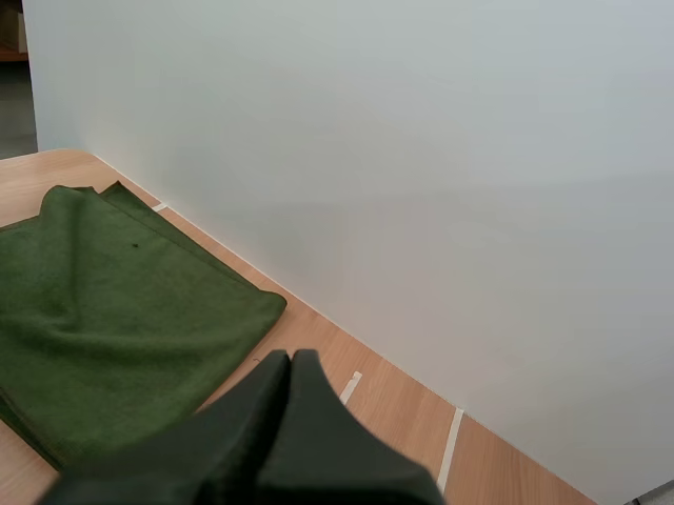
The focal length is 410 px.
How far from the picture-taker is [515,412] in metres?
0.60

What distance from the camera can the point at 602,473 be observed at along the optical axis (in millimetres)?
578

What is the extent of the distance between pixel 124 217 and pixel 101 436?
36.5 centimetres

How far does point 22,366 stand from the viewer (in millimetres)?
435

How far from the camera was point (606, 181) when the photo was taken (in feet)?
1.39

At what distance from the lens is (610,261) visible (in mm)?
456

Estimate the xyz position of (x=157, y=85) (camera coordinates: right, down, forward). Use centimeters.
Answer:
(-28.3, -26.2, 62.3)

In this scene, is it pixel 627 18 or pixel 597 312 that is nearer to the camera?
pixel 627 18

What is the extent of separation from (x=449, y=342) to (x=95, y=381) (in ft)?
1.50

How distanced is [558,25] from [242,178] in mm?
446

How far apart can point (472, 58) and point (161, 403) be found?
512 millimetres

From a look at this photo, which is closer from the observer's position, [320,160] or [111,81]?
[320,160]

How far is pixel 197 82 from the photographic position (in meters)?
0.59

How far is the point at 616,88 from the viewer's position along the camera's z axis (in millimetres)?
388

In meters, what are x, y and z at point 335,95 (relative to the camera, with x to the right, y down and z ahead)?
(-0.008, -0.201, 0.508)

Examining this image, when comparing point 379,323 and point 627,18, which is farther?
point 379,323

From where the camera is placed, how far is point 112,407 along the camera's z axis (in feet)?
1.44

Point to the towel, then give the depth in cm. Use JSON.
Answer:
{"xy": [106, 317], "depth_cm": 51.5}
